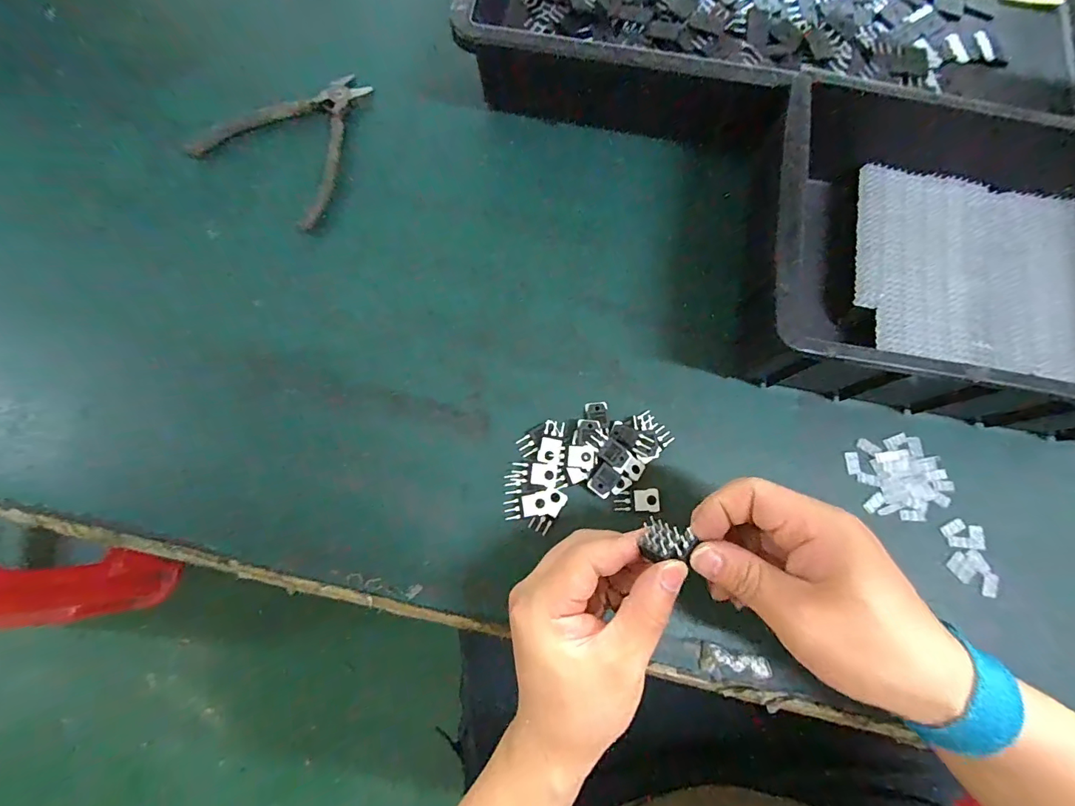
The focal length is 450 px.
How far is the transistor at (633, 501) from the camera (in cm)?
31.0
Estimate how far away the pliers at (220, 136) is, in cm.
37.0
